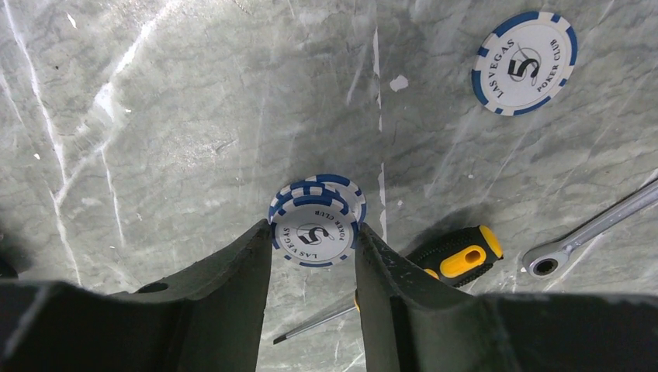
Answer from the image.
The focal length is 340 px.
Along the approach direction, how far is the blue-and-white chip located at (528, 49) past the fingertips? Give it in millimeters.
45 mm

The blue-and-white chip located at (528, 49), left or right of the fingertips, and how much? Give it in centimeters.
right 8.5 cm

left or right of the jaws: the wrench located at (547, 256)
right

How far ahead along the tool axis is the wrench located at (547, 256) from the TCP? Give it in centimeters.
0.8 cm

